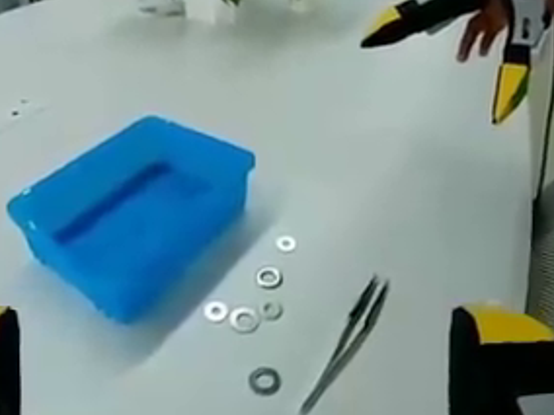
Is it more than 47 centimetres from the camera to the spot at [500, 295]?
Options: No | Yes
No
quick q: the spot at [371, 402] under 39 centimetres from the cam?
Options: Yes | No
Yes
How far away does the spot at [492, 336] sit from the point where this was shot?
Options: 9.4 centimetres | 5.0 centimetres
9.4 centimetres
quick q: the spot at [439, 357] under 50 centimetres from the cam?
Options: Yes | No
Yes
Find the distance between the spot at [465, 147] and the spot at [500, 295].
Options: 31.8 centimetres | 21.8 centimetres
21.8 centimetres
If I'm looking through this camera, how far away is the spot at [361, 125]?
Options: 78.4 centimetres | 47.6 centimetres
47.6 centimetres
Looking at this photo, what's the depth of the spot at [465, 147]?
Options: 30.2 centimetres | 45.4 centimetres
45.4 centimetres
